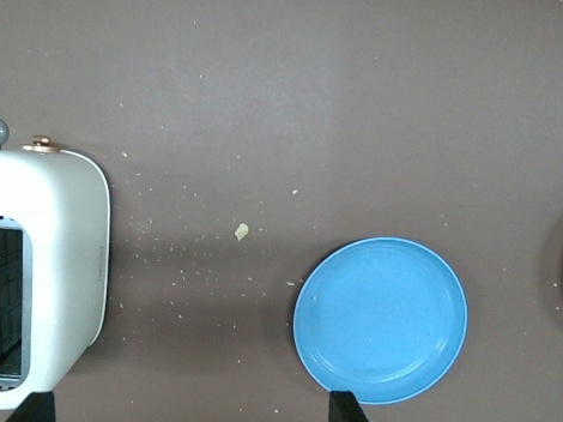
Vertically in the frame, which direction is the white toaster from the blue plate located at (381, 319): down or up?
up
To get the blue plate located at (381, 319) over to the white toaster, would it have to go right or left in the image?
left
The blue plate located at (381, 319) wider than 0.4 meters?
Nope.
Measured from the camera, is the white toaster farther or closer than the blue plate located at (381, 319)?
closer
